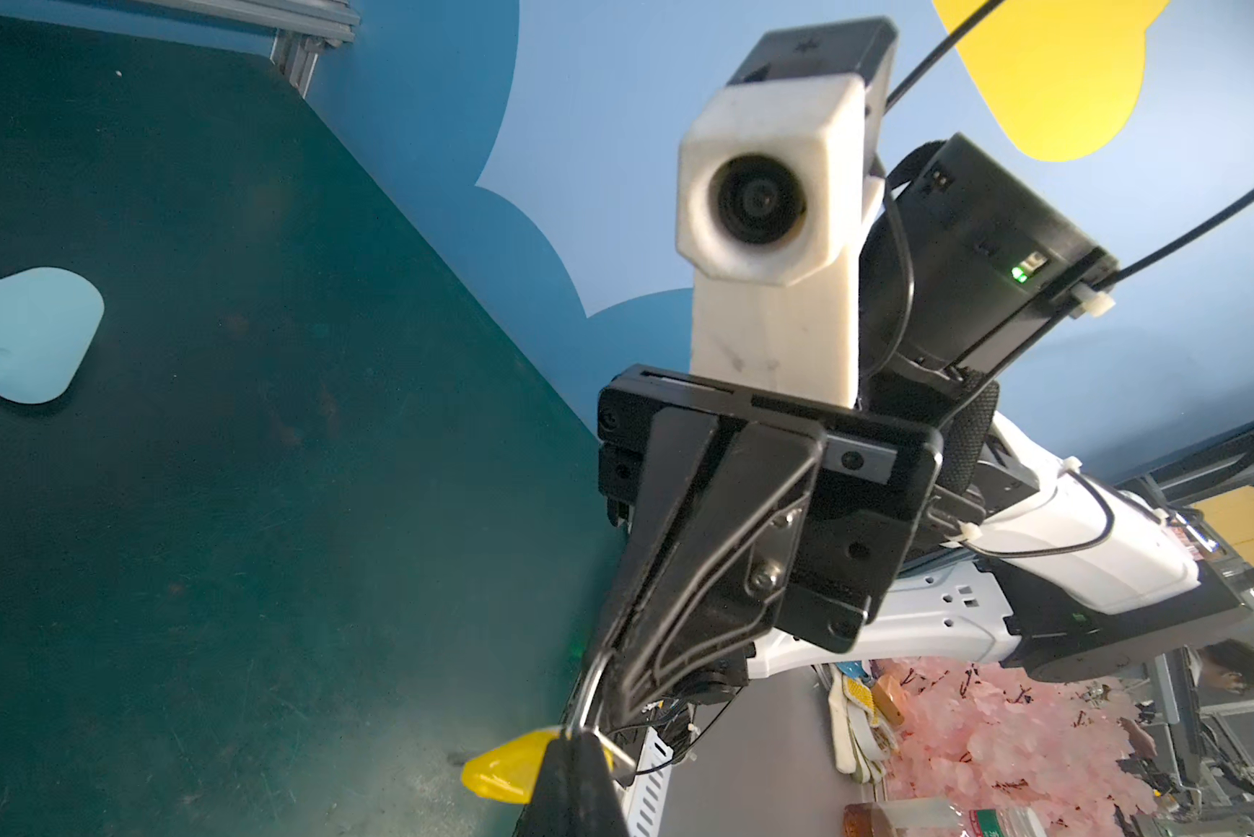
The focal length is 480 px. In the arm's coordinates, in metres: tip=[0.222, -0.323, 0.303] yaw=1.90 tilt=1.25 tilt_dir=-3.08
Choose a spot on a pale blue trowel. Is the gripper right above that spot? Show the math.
Pale blue trowel: pixel (6, 335)
Going straight down, the gripper lands at: (481, 792)
Error right in the image ≈ -0.219 m
Error up in the image ≈ 0.233 m
Image right, in the arm's axes = (cos(yaw), sin(yaw)) = (cos(1.90), sin(1.90)) = (-0.323, 0.946)
Image up, in the arm's axes = (-sin(yaw), cos(yaw)) = (-0.946, -0.323)
Move = error right × image right + error up × image up = -0.219 × (-0.323, 0.946) + 0.233 × (-0.946, -0.323) = (-0.150, -0.282) m
New position = tip + move = (0.222, -0.323) + (-0.150, -0.282) = (0.072, -0.605) m
Distance to move = √((-0.150)² + (-0.282)²) = 0.319 m
Lined up (within 0.02 m)? 0.319 ≥ 0.02, so no
